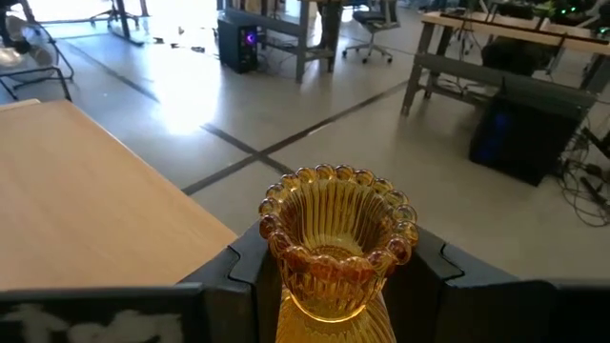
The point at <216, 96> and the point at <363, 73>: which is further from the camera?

the point at <363, 73>

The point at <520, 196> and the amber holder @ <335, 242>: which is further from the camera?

the point at <520, 196>

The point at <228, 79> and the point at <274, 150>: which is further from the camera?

the point at <228, 79>

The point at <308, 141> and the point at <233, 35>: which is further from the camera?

the point at <233, 35>

